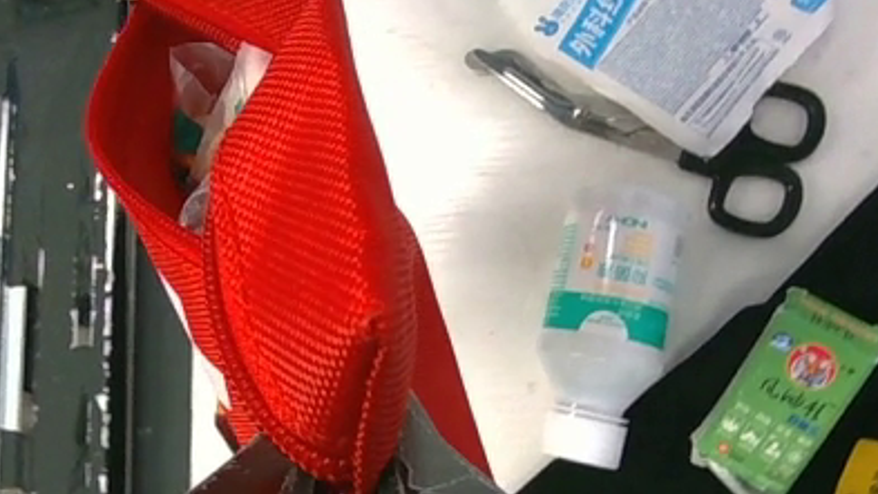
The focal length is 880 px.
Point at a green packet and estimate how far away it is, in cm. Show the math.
Pixel: (791, 385)
Opposite edges: (727, 485), (844, 310)
Span in pixels = √((844 - 727)² + (485 - 310)²) = 211 px
Physical span ≈ 7.1 cm
Distance = focal length × physical span / span in pixels = 880 × 7.1 / 211 = 29.6 cm
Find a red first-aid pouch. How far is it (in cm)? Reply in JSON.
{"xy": [273, 195], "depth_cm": 10.8}
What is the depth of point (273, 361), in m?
0.098
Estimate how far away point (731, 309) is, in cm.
33.3
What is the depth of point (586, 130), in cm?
36.0
